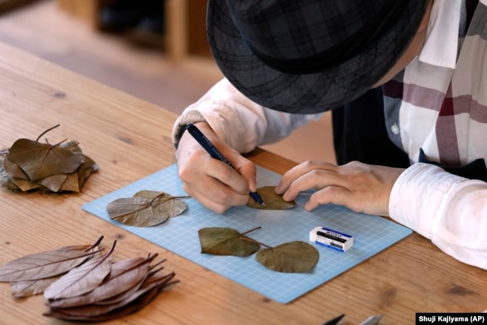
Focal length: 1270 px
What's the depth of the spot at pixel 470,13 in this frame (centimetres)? That's 142.7 cm.
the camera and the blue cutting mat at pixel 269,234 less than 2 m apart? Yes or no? Yes
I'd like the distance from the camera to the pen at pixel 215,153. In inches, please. Approximately 55.7 in.
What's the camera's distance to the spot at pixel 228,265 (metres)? I'd say 1.276 m.
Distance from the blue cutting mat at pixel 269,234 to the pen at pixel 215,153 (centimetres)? approx 13.6 cm
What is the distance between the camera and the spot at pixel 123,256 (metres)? 1.285 m or so.
